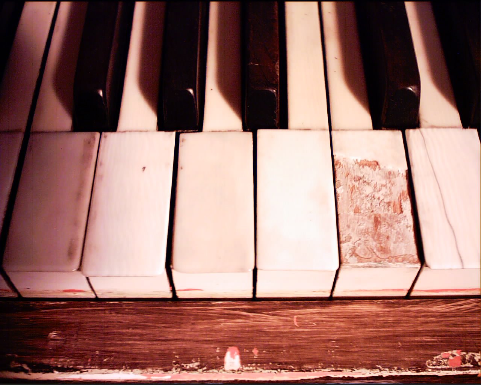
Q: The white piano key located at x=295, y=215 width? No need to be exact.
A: 23 mm
